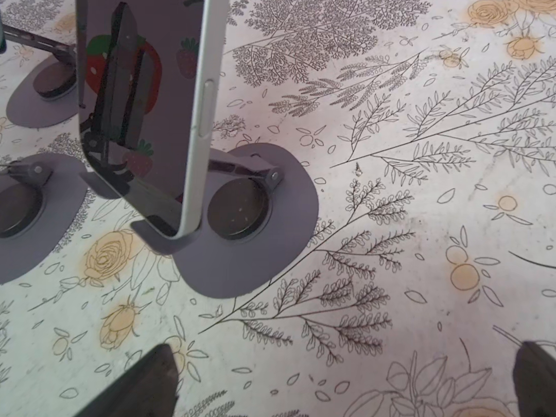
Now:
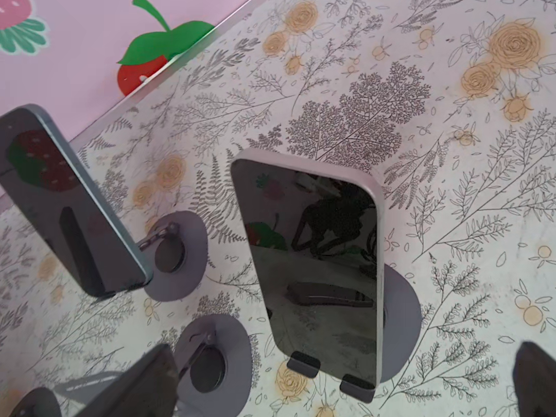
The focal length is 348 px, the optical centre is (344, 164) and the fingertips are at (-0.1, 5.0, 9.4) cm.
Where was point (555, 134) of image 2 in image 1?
out of view
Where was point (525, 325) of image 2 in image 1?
[450, 285]
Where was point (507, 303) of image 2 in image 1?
[434, 251]
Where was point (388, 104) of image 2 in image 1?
[377, 9]
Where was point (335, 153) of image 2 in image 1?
[296, 37]
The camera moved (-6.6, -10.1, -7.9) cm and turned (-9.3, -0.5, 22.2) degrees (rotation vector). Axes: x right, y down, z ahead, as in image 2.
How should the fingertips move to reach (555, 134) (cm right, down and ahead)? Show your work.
Match in image 1: out of view, so can't triangulate
Depth ≈ 27.1 cm
Right of the camera = (x − centre x) × depth / focal length = (555 − 344) × 27.1 / 348 = 16.4 cm
Down from the camera = (y − centre y) × depth / focal length = (134 − 164) × 27.1 / 348 = -2.3 cm
Offset = (right, down, depth) − fingertips = (16.4, -2.3, 27.1) − (-0.1, 5.0, 9.4) = (16.5, -7.3, 17.7) cm
Would the fingertips close on that exact spot? no
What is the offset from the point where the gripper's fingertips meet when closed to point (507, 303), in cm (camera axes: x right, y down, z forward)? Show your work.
Match in image 1: (434, 251)
Lens distortion: small
Without the rotation = (434, 251) rotated by (9.3, 0.5, -22.2) degrees = (451, 154)
Parallax in y = 154 − 303 = -149 px
Pixels from centre = 154 − 164 = -10 px
Depth = (focal length × move down − pixels from centre × move ahead) / parallax = (348 × (-10.1) − (-10) × (-7.9)) / (-149) = (-3514.8 − 79) / (-149) = -3593.8 / (-149) = 24.1 cm
Right of the camera ≈ 11.3 cm
Down from the camera ≈ 9.1 cm
Offset = (right, down, depth) − fingertips = (11.3, 9.1, 24.1) − (-0.1, 5.0, 9.4) = (11.4, 4.1, 14.7) cm
Would the fingertips close on that exact spot? no
